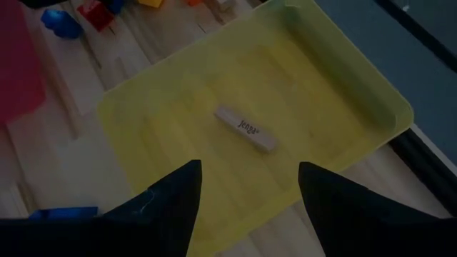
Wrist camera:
Input: What is the distance that the fingertips are from the yellow tray seen at (343, 78)? Measure in mm. Reply in plain English.
Output: Close to 212 mm.
Input: After a 200 mm push forward along its pointing axis, is the end effector still shy of the tan wooden block seen at (245, 128)?
Output: No
Input: Sighting down the gripper, is the tan wooden block seen at (245, 128) within 22 mm of that line?
Output: No
